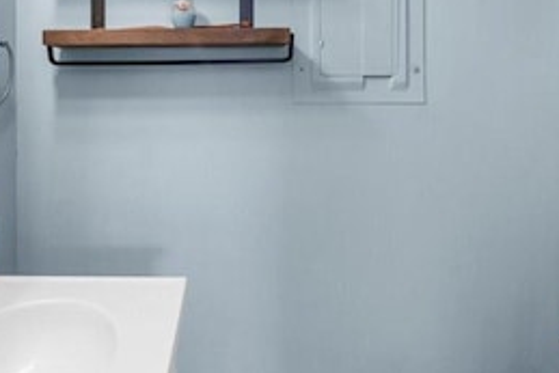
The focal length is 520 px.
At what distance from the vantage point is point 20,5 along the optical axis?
1.27 meters

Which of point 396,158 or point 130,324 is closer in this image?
point 130,324

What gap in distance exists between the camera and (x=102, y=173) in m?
1.37

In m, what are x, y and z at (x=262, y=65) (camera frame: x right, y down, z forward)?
(-0.05, -0.33, 1.35)

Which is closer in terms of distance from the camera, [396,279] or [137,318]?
[137,318]

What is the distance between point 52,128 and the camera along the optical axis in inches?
52.5

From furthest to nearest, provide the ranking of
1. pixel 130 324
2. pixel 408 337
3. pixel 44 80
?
pixel 408 337
pixel 44 80
pixel 130 324

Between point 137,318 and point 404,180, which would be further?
point 404,180

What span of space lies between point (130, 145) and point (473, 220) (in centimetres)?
94

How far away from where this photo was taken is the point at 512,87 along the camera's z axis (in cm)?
145

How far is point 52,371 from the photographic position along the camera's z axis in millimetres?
963

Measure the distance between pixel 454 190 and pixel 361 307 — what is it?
398mm

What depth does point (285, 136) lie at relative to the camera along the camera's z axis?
1.40m

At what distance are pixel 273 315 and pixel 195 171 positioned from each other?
17.3 inches

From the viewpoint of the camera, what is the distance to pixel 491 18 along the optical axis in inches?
55.3

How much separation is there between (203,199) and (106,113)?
0.35 meters

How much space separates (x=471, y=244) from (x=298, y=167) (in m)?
0.51

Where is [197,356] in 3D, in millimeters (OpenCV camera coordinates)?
(-231, 434, 1495)

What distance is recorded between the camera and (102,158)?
4.47ft

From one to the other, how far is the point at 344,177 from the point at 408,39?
408 millimetres

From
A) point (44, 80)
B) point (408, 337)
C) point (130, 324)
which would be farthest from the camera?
point (408, 337)

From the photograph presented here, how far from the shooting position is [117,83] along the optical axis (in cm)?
132

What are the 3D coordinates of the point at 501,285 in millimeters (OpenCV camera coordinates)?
(580, 240, 1538)
